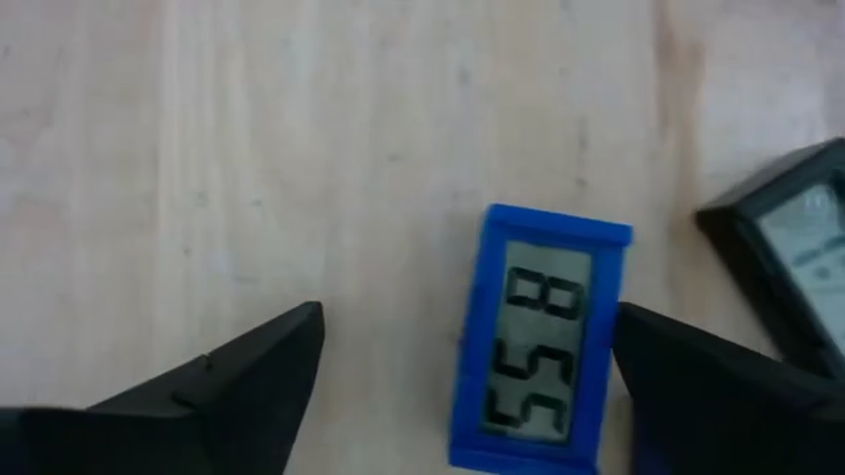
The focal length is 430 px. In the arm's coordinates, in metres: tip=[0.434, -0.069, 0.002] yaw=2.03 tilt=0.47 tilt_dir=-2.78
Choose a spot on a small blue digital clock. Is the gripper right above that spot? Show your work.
Small blue digital clock: at (541, 346)
Where the gripper would land: (465, 316)
Error right in the picture ~ 0.018 m
Error up in the picture ~ -0.008 m
Picture right, in the arm's axes = (cos(yaw), sin(yaw)) = (cos(2.03), sin(2.03)) = (-0.443, 0.896)
Picture up, in the arm's axes = (-sin(yaw), cos(yaw)) = (-0.896, -0.443)
Move = error right * picture right + error up * picture up = 0.018 * (-0.443, 0.896) + (-0.008) * (-0.896, -0.443) = (-0.001, 0.020) m
Goal = tip + move = (0.434, -0.069) + (-0.001, 0.020) = (0.433, -0.049) m
Distance to move = sqrt((-0.001)**2 + 0.020**2) = 0.02002 m
Lined up (within 0.02 m)? 0.02002 >= 0.02, so no
